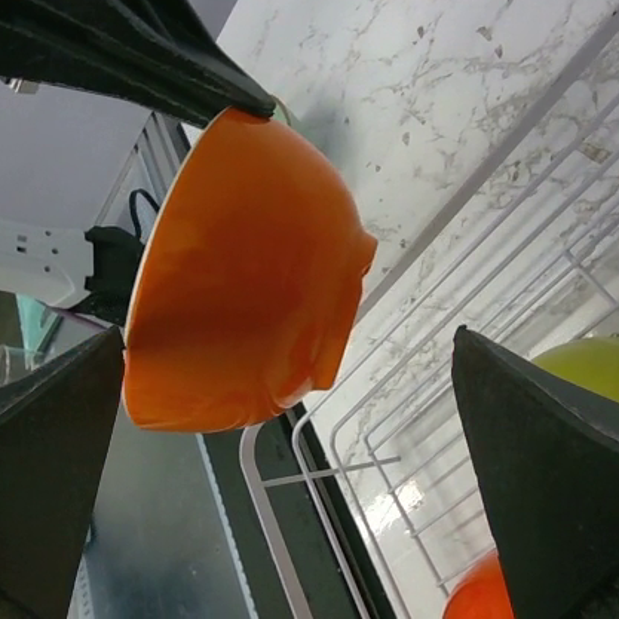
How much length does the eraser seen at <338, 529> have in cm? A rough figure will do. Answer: not found
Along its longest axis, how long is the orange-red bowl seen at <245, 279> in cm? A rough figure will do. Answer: 9 cm
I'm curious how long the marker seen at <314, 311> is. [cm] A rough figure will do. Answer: not in this picture
